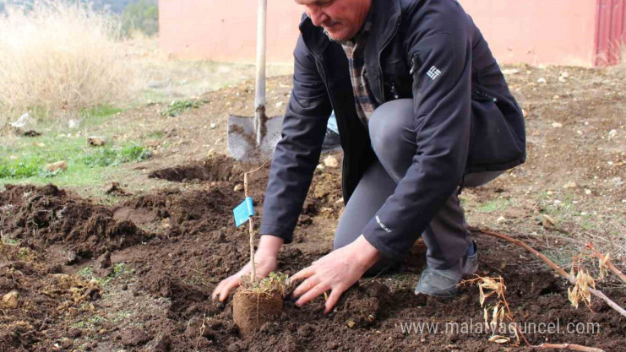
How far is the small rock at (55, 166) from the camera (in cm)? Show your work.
Endpoints: (44, 170), (67, 164)
Actual size ≈ 18.5 cm
Size in the image = √((67 − 44)² + (170 − 164)²) = 24 px
Focal length ≈ 650 px
Depth = focal length × actual size / size in the image = 650 × 18.5 / 24 = 501.0 cm
